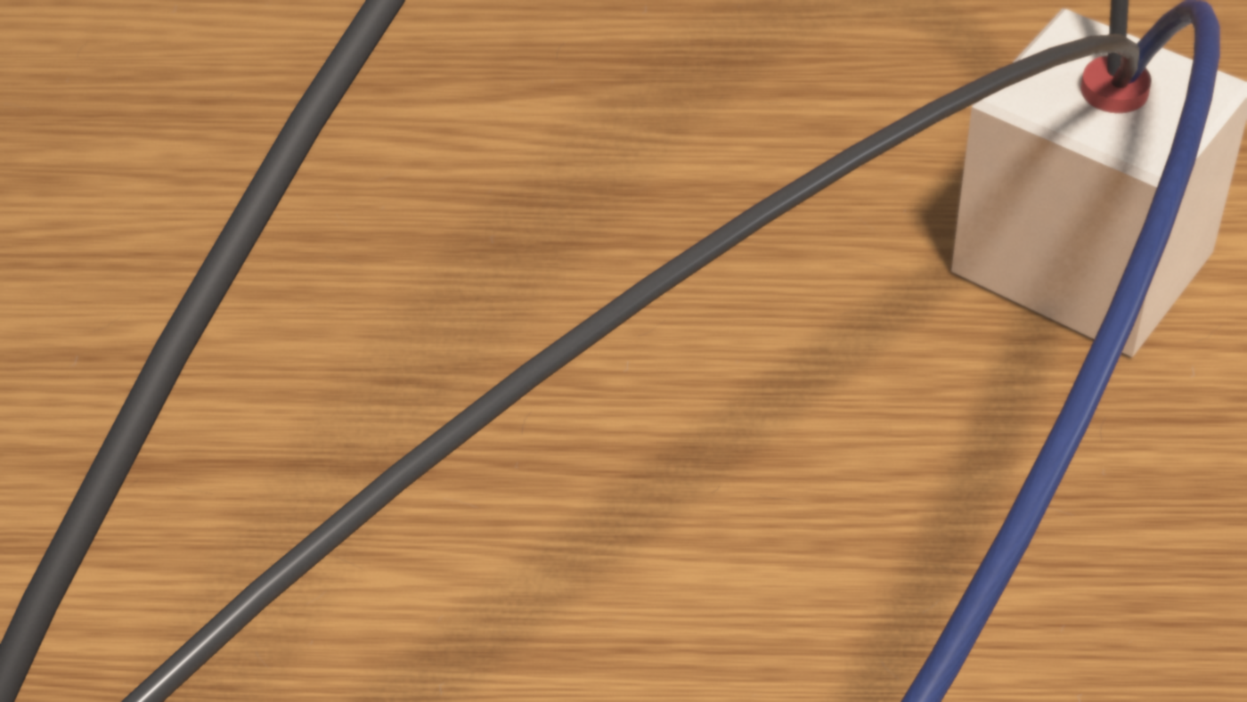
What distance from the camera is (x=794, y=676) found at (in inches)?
21.29

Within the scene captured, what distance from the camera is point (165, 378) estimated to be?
0.938ft

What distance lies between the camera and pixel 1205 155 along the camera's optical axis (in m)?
0.573

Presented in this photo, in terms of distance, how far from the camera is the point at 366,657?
54.9cm

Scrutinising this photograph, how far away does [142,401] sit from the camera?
0.934 ft

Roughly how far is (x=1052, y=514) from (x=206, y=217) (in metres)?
0.274

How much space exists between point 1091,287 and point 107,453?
0.376 metres

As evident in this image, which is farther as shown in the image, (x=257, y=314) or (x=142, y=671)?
(x=257, y=314)

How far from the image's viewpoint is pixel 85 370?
618 mm

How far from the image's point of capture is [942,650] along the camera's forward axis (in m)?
0.373

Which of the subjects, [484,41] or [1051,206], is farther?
[484,41]

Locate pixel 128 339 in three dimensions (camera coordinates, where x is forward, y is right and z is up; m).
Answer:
(0.626, -0.146, 0.003)

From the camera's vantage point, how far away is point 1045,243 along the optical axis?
599 millimetres

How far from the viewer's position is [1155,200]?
444mm

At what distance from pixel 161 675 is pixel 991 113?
0.325 metres

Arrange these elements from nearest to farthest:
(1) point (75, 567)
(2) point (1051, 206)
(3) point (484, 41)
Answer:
(1) point (75, 567) < (2) point (1051, 206) < (3) point (484, 41)

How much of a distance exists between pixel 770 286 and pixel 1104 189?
4.24 inches

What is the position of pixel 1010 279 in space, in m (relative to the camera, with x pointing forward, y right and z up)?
(0.618, 0.113, 0.021)

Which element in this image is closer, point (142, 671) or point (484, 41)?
point (142, 671)

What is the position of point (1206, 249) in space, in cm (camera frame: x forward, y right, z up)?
(62.5, 17.2, 3.0)

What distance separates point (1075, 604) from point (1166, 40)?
15.1cm

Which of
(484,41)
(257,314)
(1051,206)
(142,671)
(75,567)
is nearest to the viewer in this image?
(75,567)

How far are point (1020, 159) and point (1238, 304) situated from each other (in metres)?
0.089
